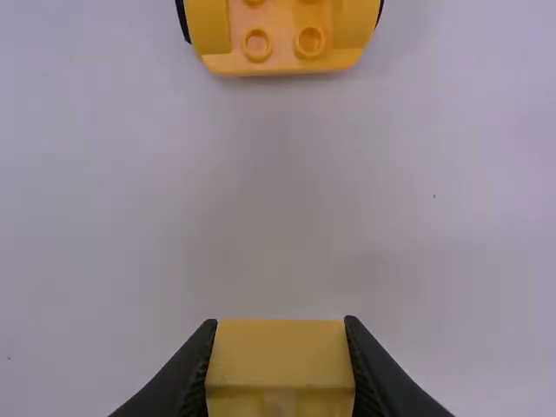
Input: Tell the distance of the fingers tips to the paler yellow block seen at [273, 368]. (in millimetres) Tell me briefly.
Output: Roughly 24 mm.
